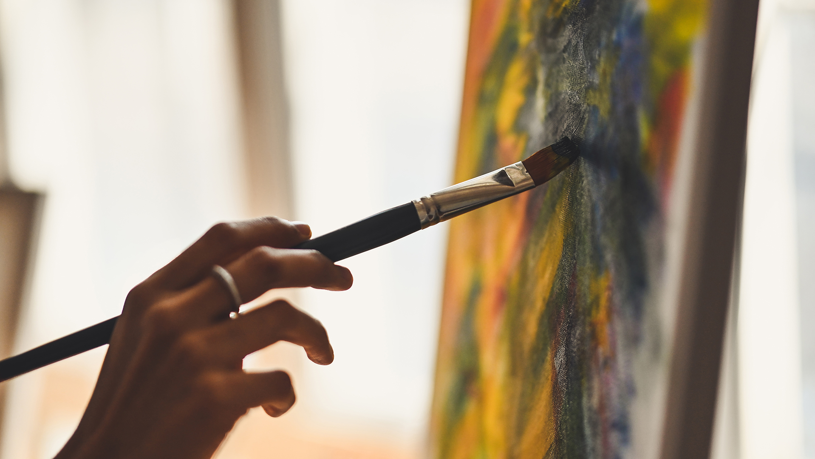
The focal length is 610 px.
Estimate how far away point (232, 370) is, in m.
0.205
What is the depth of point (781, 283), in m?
0.223
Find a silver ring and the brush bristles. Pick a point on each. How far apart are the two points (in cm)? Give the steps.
Silver ring: at (229, 288), depth ~ 20.5 cm
Brush bristles: at (551, 161), depth ~ 23.3 cm
Gap across the image ~ 12.4 cm
Depth gap = 23.3 - 20.5 = 2.8 cm
Distance = sqrt(gap across the image**2 + depth gap**2) = sqrt(12.4**2 + 2.8**2) = 12.7 cm
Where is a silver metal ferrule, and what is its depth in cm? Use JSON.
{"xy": [473, 194], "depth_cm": 23.1}
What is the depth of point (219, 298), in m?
0.204
